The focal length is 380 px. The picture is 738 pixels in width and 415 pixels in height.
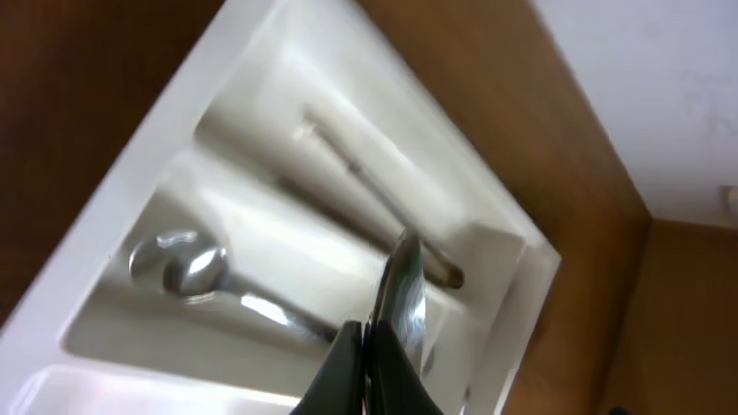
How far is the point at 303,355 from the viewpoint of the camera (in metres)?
0.285

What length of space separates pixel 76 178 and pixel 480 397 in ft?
1.381

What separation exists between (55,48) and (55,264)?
10.2cm

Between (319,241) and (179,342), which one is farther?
(319,241)

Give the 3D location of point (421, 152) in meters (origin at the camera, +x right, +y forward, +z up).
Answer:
(0.041, 0.300, 0.045)

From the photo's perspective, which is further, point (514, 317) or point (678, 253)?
point (678, 253)

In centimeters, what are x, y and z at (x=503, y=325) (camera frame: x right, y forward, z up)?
(15.4, 43.2, -13.5)

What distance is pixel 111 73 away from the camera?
7.31 inches

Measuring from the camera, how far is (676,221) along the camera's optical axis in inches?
32.30

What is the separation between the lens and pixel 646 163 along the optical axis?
2.134 feet

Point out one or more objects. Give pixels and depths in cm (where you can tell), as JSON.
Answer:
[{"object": "knife", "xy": [369, 183], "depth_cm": 30.0}, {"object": "spoon", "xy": [403, 283]}]

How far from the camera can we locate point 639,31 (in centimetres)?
40.0

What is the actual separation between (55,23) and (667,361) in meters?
1.051

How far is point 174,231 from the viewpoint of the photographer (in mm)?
213

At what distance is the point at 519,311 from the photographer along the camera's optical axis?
0.431 metres

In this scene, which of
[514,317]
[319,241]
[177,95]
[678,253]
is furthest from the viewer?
[678,253]

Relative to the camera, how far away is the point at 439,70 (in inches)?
13.35

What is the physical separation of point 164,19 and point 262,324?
7.66 inches
